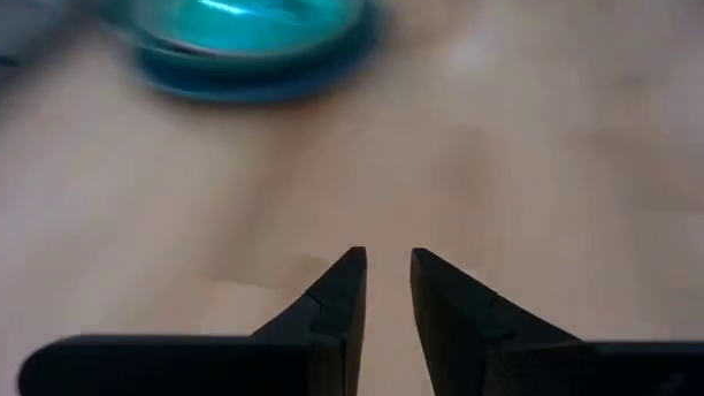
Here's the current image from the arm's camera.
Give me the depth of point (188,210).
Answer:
Maybe 25 cm.
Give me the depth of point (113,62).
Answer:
Maybe 37 cm.
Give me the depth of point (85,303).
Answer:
Maybe 21 cm.
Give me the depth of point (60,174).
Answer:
Maybe 28 cm.
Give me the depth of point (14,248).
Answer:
Maybe 24 cm.
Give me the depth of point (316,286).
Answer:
Maybe 8 cm.
